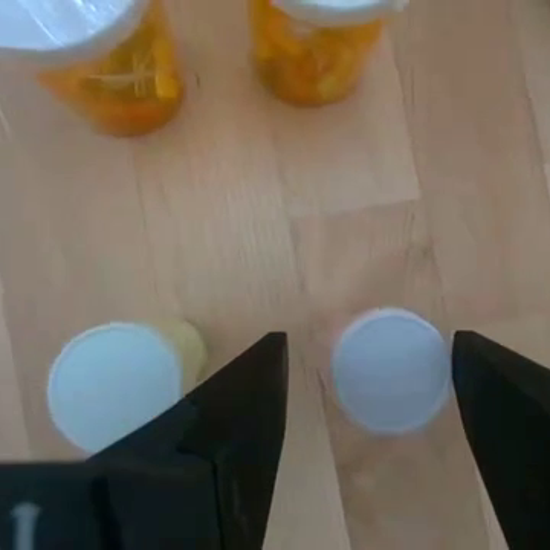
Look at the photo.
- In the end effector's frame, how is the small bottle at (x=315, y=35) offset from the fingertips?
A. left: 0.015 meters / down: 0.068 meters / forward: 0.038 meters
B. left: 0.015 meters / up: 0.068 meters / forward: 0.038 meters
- B
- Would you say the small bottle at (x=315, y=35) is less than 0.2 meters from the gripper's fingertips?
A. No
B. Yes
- B
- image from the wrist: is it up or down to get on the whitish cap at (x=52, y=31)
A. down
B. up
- B
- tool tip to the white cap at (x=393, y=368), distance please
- 0.006 meters.
